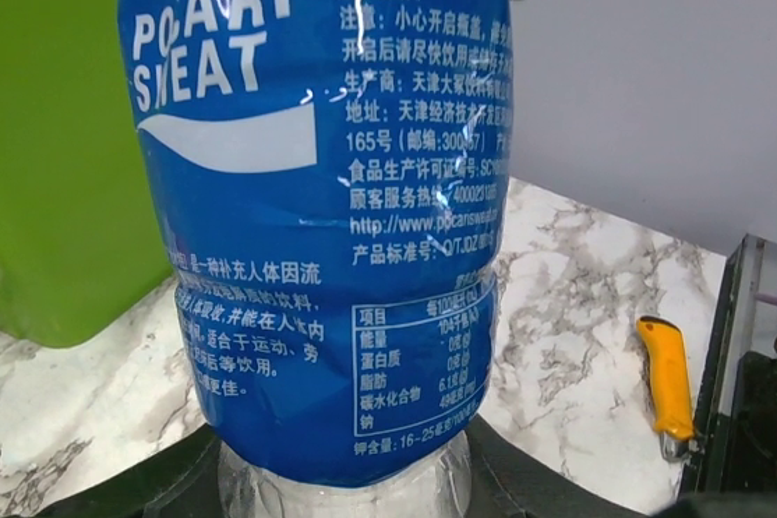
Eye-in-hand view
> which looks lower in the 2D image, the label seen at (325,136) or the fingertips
the fingertips
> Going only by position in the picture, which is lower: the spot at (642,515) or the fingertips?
the spot at (642,515)
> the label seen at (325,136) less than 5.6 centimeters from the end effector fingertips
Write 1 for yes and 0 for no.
0
